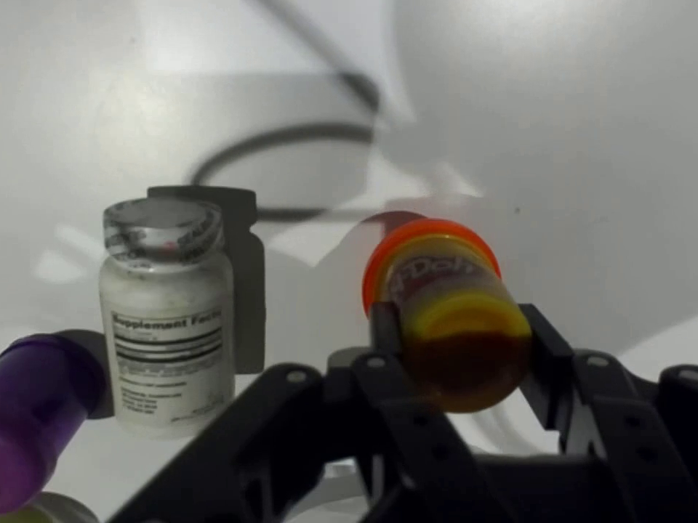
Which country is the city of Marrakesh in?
Marrakesh is in Morocco.

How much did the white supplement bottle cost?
Can't tell from the photo.

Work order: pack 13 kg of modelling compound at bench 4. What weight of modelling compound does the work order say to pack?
13 kg

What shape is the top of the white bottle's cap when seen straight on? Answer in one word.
Round

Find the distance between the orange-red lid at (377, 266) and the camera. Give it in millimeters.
195

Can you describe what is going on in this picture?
A black gripper is reaching over a pale, shiny surface and has its jaws around a yellow Play-Doh container. To the left are a white supplement bottle and a purple object that is partly cut off by the edge. Shadows fall across the surface.

